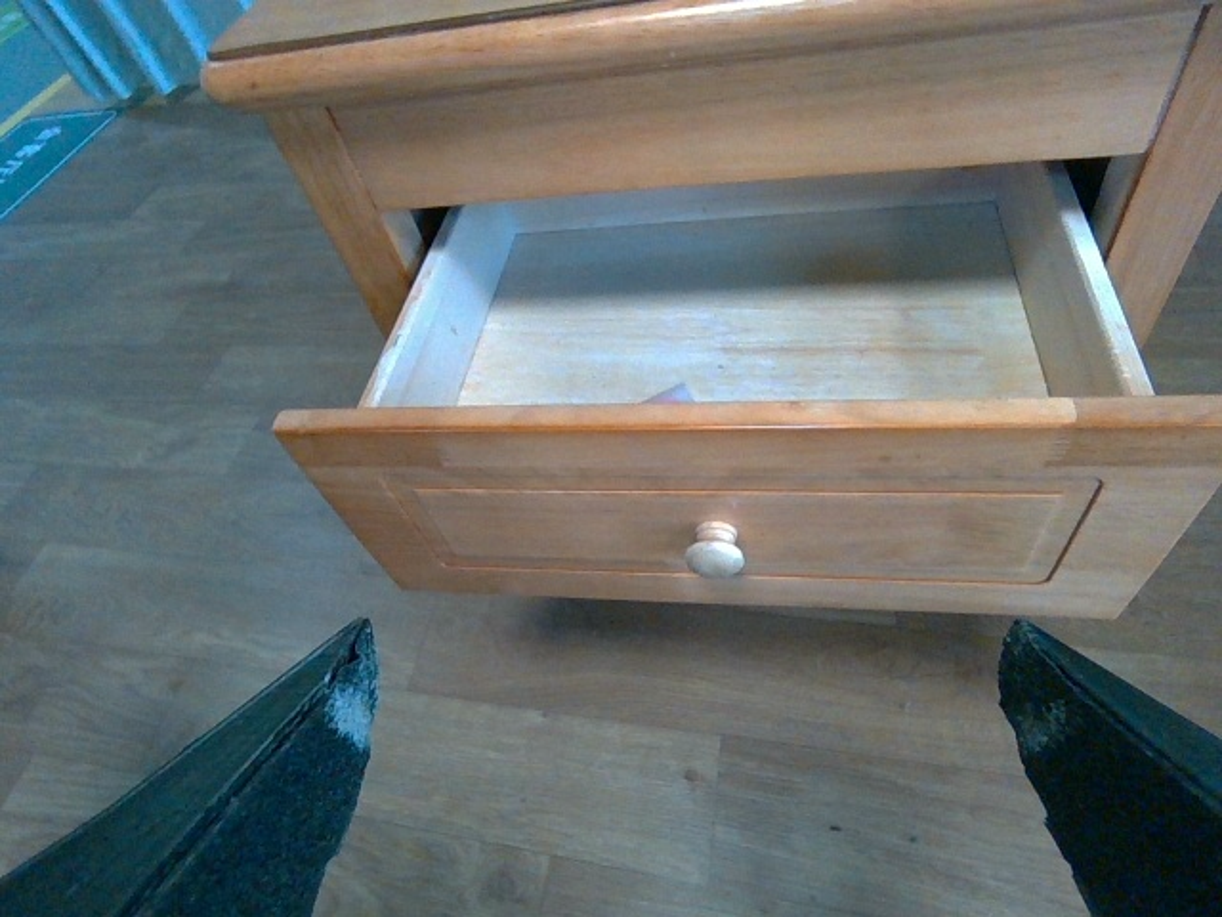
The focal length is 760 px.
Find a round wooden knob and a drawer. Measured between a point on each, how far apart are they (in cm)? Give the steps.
Round wooden knob: at (715, 558), depth ≈ 32.5 cm
Drawer: at (919, 421), depth ≈ 26.3 cm
Difference across the image ≈ 8.3 cm
Depth difference = 32.5 - 26.3 = 6.2 cm
Straight-line distance = √(difference across the image² + depth difference²) = √(8.3² + 6.2²) = 10.4 cm
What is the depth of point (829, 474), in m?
0.290
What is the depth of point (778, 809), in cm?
56.8
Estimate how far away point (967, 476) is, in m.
0.281
